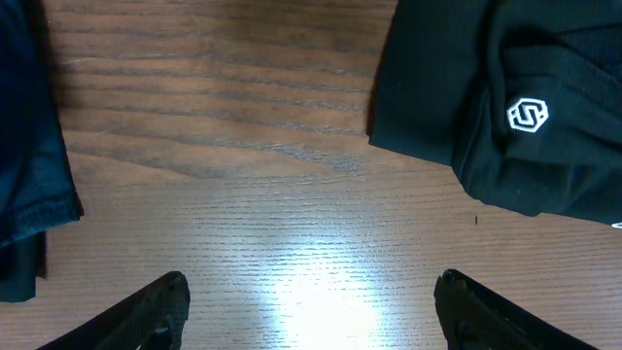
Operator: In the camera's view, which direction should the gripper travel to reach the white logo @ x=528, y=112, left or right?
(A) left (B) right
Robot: B
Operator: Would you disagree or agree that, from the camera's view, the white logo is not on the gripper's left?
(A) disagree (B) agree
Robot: B
